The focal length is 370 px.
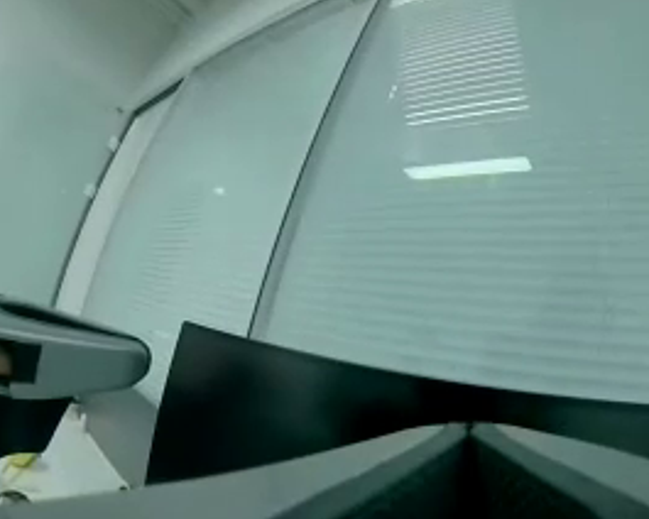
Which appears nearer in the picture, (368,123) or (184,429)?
(184,429)

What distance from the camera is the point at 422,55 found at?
2.468 feet

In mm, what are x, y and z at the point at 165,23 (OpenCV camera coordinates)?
(-1409, -1831, 2806)

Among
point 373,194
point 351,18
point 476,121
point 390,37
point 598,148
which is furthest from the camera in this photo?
point 351,18

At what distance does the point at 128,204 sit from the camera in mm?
1727

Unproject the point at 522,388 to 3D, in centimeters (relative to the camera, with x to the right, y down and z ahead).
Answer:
(22.9, 16.3, 39.1)

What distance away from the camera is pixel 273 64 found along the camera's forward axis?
127.1 centimetres

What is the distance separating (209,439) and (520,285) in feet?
1.359

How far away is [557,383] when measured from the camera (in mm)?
363

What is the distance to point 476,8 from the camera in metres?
0.702

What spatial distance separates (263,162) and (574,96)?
2.533 feet

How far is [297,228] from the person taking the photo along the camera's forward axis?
0.794 meters

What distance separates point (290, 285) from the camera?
74.7 centimetres

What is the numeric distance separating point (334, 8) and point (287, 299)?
3.476 feet

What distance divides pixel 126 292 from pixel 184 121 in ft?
2.488

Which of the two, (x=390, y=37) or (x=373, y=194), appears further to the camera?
(x=390, y=37)

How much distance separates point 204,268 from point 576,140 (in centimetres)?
90.2

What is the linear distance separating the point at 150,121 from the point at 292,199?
1.813 metres

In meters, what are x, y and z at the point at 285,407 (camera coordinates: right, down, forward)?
(-0.043, 0.144, 0.370)

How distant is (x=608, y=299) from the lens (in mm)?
348

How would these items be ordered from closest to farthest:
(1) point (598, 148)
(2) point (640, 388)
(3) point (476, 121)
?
1. (2) point (640, 388)
2. (1) point (598, 148)
3. (3) point (476, 121)

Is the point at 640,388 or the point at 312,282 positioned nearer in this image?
the point at 640,388

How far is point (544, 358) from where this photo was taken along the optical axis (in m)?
0.383
